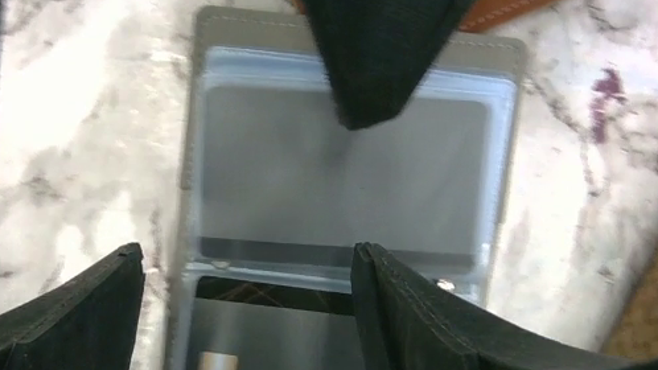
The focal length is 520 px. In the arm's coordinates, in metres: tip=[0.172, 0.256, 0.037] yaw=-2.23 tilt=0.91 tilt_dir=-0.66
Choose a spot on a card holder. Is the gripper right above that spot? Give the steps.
Card holder: pixel (284, 186)
Going straight down, the gripper lands at: (251, 254)
Offset right in the picture: about 0.011 m
Offset up in the picture: about 0.021 m
Picture right, in the arm's axes = (cos(yaw), sin(yaw)) = (cos(-2.23), sin(-2.23)) = (-0.612, -0.790)
Picture up, in the arm's axes = (-sin(yaw), cos(yaw)) = (0.790, -0.612)
Move = offset right * picture right + offset up * picture up = 0.011 * (-0.612, -0.790) + 0.021 * (0.790, -0.612) = (0.010, -0.022) m
Goal = tip + move = (0.172, 0.256) + (0.010, -0.022) = (0.182, 0.234) m
Distance to move = sqrt(0.010^2 + (-0.022)^2) = 0.024 m
Lined up (within 0.02 m)? 0.024 >= 0.02, so no
